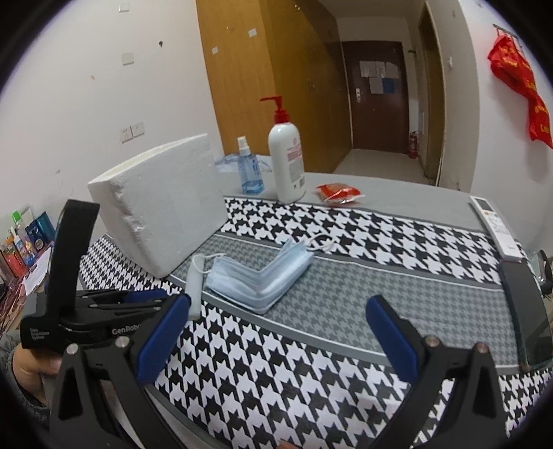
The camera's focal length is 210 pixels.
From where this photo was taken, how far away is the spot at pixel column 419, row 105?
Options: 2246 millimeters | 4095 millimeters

2246 millimeters

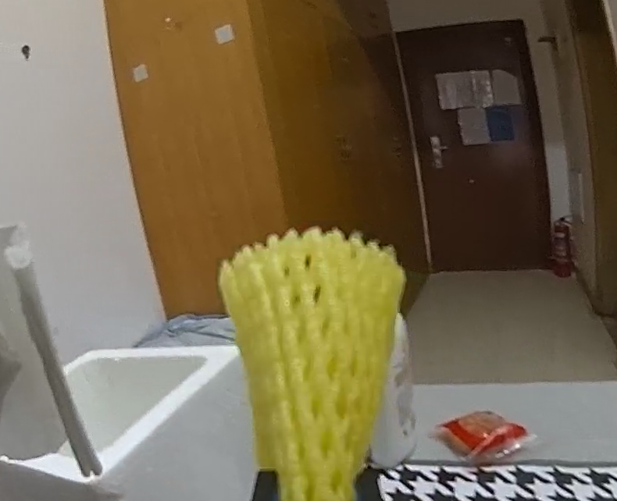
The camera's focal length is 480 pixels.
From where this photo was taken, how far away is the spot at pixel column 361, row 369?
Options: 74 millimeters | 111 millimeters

111 millimeters

